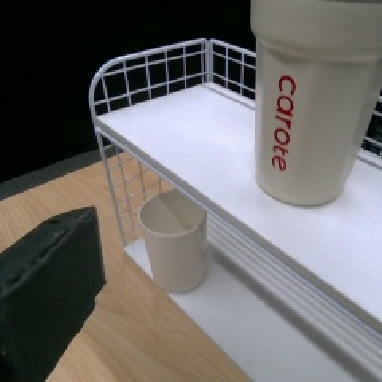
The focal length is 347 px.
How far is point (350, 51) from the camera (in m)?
0.17
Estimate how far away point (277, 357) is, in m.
0.35
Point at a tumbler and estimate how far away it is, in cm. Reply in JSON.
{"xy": [322, 96], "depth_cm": 19.1}
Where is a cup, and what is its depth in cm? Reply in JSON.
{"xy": [174, 242], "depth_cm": 34.2}
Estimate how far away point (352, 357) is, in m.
0.35
